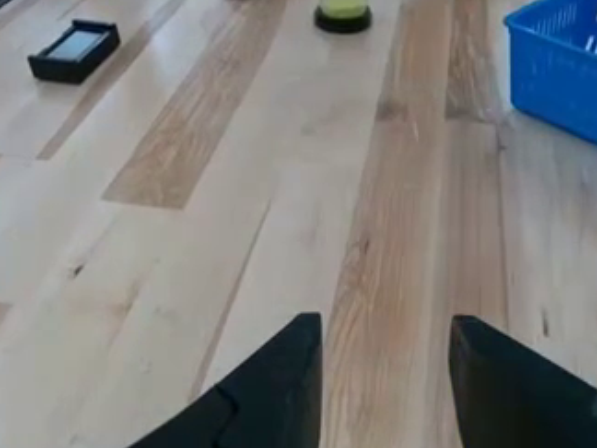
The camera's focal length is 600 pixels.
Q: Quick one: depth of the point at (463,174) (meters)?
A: Looks like 0.334 m.
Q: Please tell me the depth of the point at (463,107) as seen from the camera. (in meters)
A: 0.385 m.
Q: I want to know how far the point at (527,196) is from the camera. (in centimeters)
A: Roughly 31.9 cm from the viewpoint.
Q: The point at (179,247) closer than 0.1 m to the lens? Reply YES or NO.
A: NO
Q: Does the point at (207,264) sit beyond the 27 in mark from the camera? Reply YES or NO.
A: NO
